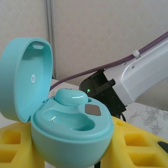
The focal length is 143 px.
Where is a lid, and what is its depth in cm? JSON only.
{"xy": [22, 79], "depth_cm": 8.0}
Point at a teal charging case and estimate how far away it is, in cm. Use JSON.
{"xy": [75, 134], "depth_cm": 6.2}
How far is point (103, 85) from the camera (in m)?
0.229
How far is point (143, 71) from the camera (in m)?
0.214
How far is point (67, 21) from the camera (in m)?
0.772
